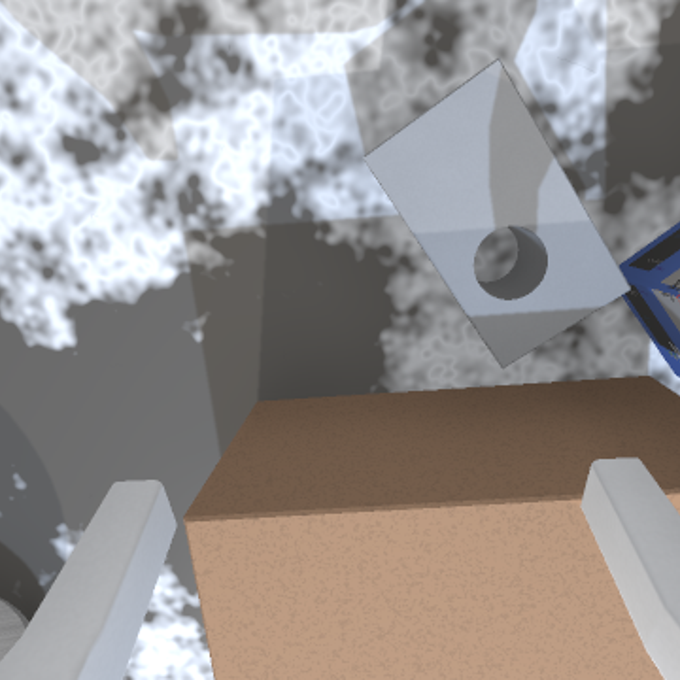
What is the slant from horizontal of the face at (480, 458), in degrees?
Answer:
About 90°.
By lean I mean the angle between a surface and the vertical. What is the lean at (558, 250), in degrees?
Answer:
About 88°.
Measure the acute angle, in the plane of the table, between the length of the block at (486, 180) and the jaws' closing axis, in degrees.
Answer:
About 58°.
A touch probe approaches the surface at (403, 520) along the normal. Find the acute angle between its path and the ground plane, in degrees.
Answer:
About 90°.
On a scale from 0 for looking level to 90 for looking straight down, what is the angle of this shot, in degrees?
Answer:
About 74°.
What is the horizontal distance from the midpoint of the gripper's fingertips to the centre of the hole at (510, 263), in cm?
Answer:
About 5.1 centimetres.
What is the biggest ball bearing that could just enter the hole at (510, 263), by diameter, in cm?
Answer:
About 2.0 centimetres.
